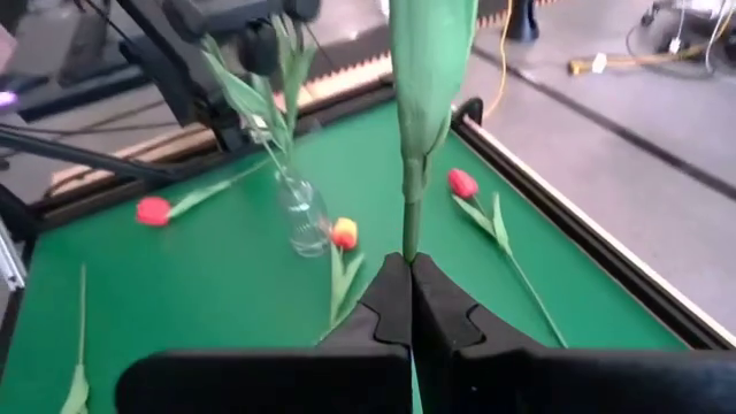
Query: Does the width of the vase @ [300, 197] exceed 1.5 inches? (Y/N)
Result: Y.
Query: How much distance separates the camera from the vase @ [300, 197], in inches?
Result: 18.2 inches.
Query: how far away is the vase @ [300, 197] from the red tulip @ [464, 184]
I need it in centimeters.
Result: 24.4 centimeters.
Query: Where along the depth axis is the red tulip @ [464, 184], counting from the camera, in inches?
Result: 21.8 inches.
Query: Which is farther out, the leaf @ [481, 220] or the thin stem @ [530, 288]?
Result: The leaf.
